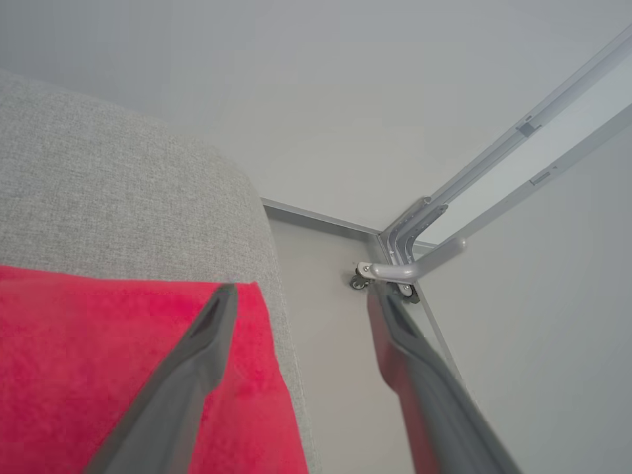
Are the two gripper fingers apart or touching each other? Apart
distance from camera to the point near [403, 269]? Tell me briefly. Around 32.8 inches.
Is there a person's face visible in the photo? No
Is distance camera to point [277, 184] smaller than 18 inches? no
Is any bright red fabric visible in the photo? Yes
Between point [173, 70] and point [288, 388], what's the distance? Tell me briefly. Straight line: 18.8 inches.
